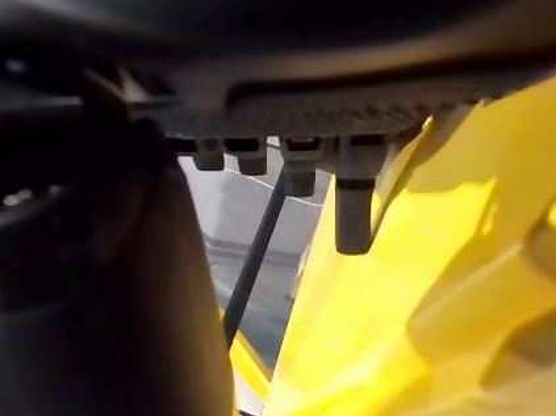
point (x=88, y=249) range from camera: 49mm
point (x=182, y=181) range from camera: 68mm
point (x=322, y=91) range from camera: 62mm
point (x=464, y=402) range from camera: 93mm
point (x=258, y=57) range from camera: 55mm
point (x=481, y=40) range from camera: 56mm
